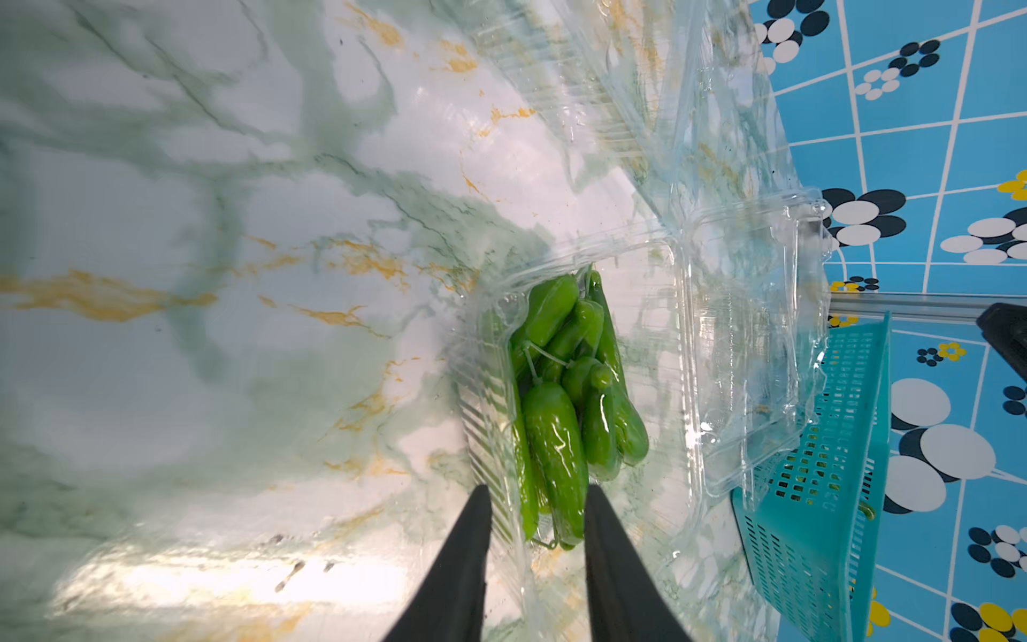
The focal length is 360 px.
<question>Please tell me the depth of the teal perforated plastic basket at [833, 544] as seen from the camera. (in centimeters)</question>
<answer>30.3</answer>
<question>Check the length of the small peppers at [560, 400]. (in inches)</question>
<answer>2.8</answer>
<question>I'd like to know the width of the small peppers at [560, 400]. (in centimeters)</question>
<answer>2.1</answer>
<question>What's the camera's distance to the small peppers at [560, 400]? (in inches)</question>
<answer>6.2</answer>
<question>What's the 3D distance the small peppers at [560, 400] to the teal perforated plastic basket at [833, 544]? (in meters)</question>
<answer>0.320</answer>
